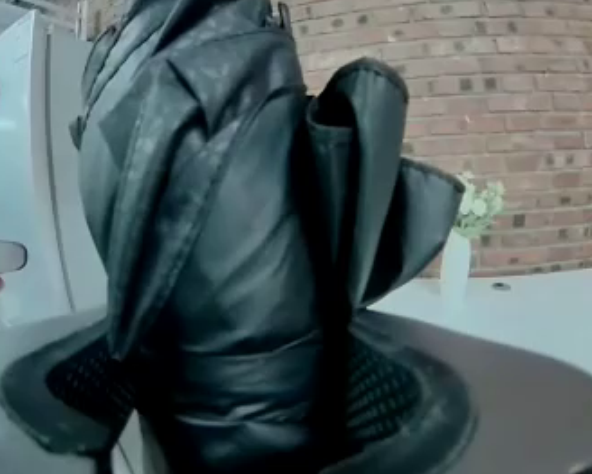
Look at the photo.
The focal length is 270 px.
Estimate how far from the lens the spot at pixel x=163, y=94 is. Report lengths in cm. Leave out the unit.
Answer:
5.8
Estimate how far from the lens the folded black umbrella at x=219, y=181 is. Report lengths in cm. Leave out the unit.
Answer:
6.8
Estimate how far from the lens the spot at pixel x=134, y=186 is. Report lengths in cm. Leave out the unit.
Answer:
6.1
